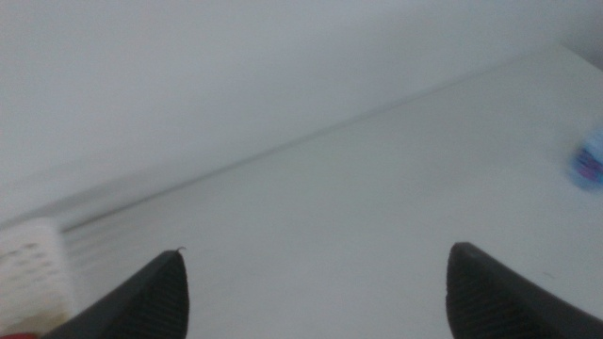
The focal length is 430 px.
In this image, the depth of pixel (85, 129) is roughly 0.469m.
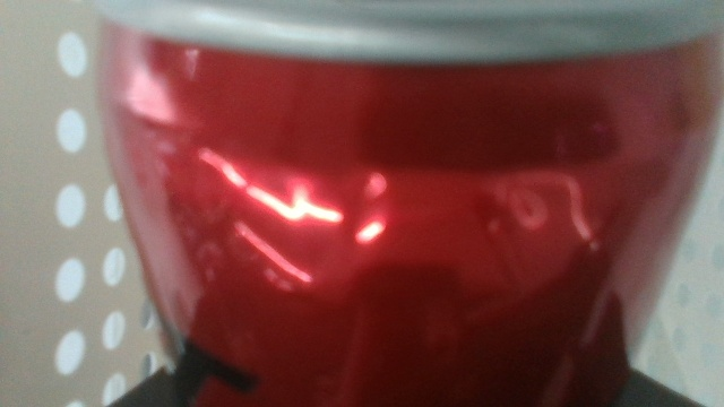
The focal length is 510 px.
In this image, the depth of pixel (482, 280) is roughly 0.206m.
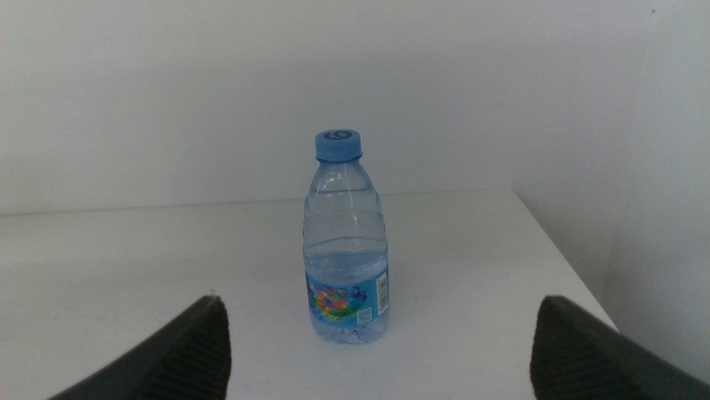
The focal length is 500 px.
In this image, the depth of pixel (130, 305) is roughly 0.455m.
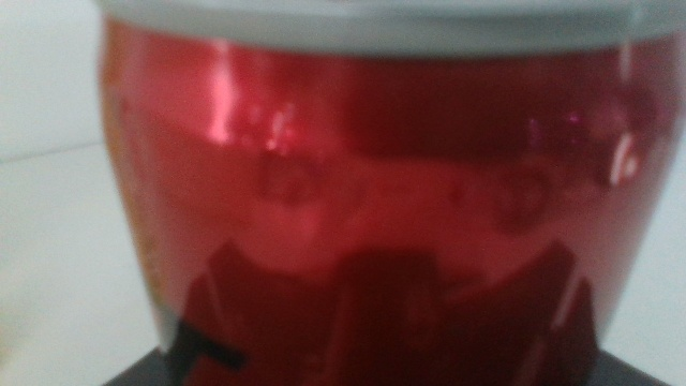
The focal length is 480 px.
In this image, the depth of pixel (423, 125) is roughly 0.289m.
